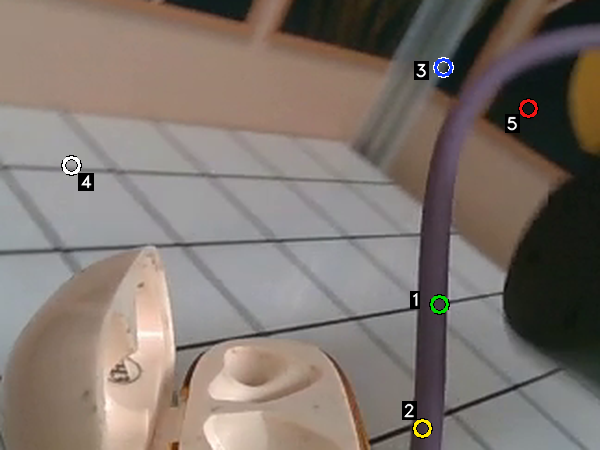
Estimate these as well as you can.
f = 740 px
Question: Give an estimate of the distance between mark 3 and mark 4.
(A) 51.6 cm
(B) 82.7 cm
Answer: A

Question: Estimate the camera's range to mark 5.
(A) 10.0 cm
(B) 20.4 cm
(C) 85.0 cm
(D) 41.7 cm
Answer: C

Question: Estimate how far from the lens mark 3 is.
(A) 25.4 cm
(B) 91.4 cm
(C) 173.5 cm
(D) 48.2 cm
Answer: B

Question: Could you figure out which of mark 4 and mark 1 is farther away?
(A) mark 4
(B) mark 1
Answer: A

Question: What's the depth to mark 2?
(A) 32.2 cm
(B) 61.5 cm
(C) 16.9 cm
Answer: C

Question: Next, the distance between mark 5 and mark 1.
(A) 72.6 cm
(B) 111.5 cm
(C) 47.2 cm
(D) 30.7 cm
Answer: A

